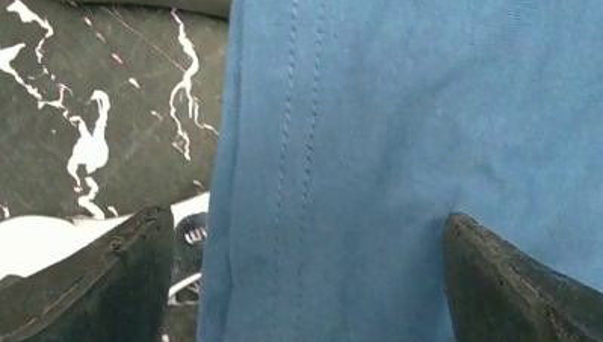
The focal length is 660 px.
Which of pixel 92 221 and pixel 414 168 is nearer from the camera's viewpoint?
pixel 414 168

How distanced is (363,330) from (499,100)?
2.40 inches

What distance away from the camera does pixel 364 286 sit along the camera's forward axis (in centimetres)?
14.9

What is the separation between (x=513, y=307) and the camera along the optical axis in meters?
0.10

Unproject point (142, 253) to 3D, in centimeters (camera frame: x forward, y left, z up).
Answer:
(12.7, 3.0, -1.6)

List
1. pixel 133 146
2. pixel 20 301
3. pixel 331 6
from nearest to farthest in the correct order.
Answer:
pixel 20 301, pixel 331 6, pixel 133 146

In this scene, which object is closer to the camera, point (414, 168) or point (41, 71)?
point (414, 168)

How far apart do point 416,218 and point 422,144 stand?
1.7 cm

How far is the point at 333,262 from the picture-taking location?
0.15 metres

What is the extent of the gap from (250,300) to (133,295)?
0.03m

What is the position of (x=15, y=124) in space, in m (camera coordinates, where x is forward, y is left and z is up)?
(0.173, 0.075, 0.012)

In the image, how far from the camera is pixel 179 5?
16.5 cm

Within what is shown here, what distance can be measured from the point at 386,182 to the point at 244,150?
0.108 feet

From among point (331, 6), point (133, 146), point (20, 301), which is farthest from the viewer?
point (133, 146)

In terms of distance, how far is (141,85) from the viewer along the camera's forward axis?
170 millimetres

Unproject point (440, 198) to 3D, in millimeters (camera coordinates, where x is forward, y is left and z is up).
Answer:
(150, -32, -6)

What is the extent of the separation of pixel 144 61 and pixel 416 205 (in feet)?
0.26

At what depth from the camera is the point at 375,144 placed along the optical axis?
14.7 centimetres

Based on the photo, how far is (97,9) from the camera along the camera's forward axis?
17.1 cm

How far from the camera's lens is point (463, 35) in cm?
14.7

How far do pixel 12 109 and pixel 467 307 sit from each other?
125 mm

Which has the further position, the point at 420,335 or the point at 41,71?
the point at 41,71

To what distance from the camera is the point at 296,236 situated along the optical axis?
0.15 meters
